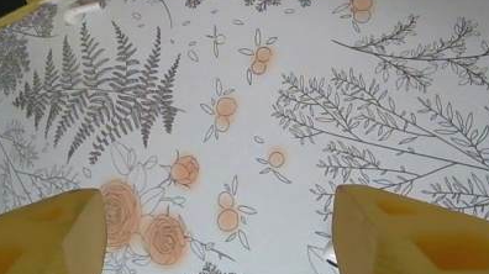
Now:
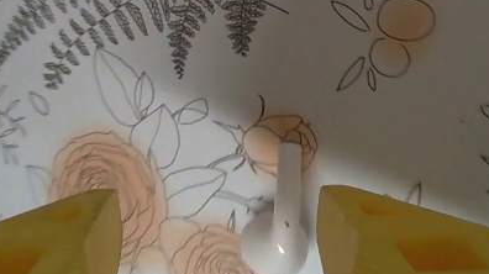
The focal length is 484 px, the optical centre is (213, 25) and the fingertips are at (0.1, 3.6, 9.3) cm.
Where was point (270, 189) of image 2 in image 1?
[182, 191]
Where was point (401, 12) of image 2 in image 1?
[224, 104]
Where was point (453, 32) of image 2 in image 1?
[242, 109]
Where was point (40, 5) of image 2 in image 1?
[88, 125]
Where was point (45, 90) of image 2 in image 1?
[89, 165]
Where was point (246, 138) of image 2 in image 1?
[172, 170]
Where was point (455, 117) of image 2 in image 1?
[246, 144]
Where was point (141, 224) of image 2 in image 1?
[130, 222]
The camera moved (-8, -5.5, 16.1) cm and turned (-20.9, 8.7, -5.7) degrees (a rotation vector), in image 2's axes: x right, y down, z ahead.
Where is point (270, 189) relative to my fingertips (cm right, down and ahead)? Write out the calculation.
Match in image 1: (182, 191)
Lens distortion: small
Corrected for the turn = (182, 191) rotated by (20.9, -8.7, 5.7) degrees = (103, 3)
Parallax in y = 3 − 189 = -186 px
Pixels from centre = 3 − 25 = -22 px
Depth = (focal length × move down − pixels from centre × move ahead) ÷ parallax = (484 × (-5.5) − (-22) × 16.1) ÷ (-186) = (-2662 − (-354.2)) ÷ (-186) = -2307.8 ÷ (-186) = 12.4 cm
Right of the camera = (x − centre x) × depth ÷ focal length = (270 − 213) × 12.4 ÷ 484 = 1.5 cm
Down from the camera = (y − centre y) × depth ÷ focal length = (189 − 25) × 12.4 ÷ 484 = 4.2 cm
Offset = (right, down, depth) − fingertips = (1.5, 4.2, 12.4) − (0.1, 3.6, 9.3) = (1.4, 0.6, 3.1) cm
If I closed now, would that point be between the fingertips? no
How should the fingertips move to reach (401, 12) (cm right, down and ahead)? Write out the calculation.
Match in image 1: (224, 104)
Lens distortion: small
Corrected for the turn = (224, 104) rotated by (20.9, -8.7, 5.7) degrees = (150, -78)
Parallax in x = 150 − 401 = -251 px
Pixels from centre = 150 − 213 = -63 px
Depth = (focal length × move right − pixels from centre × move ahead) ÷ parallax = (484 × (-8) − (-63) × 16.1) ÷ (-251) = (-3872 − (-1014.3)) ÷ (-251) = -2857.7 ÷ (-251) = 11.4 cm
Right of the camera = (x − centre x) × depth ÷ focal length = (401 − 213) × 11.4 ÷ 484 = 4.4 cm
Down from the camera = (y − centre y) × depth ÷ focal length = (12 − 25) × 11.4 ÷ 484 = -0.3 cm
Offset = (right, down, depth) − fingertips = (4.4, -0.3, 11.4) − (0.1, 3.6, 9.3) = (4.3, -3.9, 2.1) cm
If I closed now, would that point be between the fingertips? no
